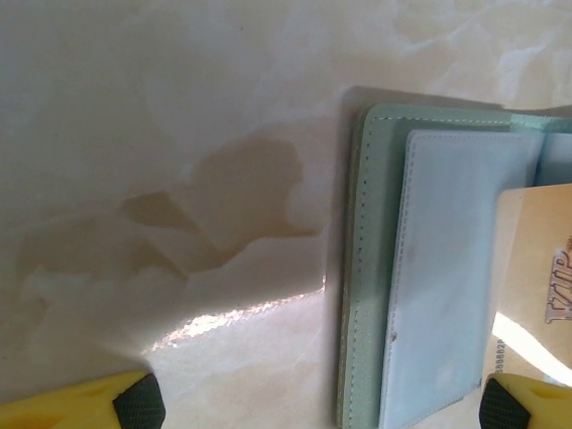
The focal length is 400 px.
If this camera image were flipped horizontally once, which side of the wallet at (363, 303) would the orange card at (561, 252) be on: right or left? Left
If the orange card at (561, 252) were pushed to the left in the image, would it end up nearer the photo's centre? Yes
